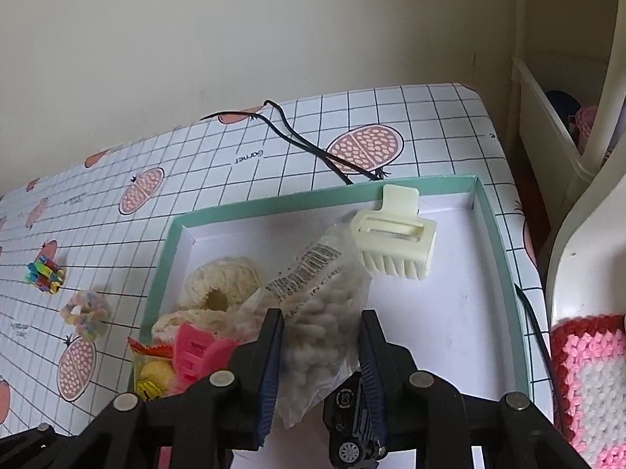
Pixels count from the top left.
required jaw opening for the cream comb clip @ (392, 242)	2 in
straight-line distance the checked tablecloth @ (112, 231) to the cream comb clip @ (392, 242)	12 in
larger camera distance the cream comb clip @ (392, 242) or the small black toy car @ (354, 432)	the cream comb clip
